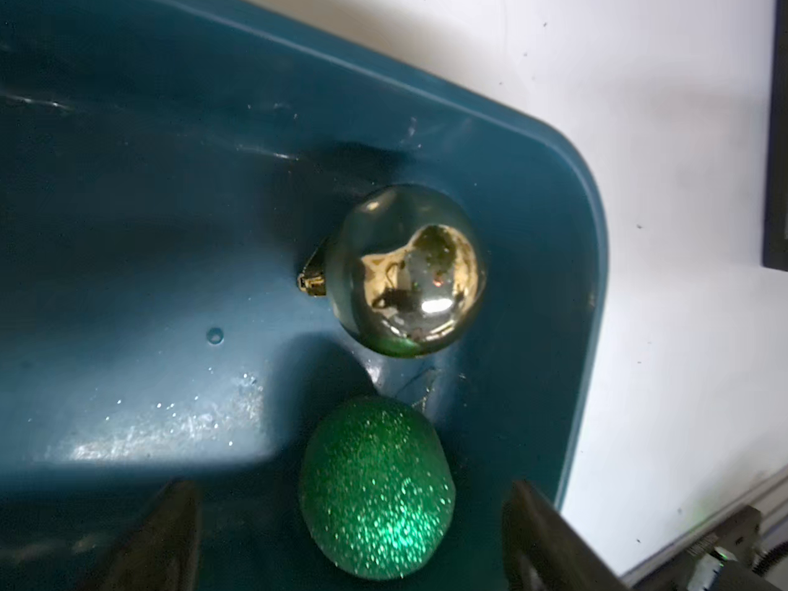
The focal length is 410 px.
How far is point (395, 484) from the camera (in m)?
0.142
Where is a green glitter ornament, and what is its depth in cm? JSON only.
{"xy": [375, 479], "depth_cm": 14.1}
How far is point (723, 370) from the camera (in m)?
0.340
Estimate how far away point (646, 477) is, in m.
0.310
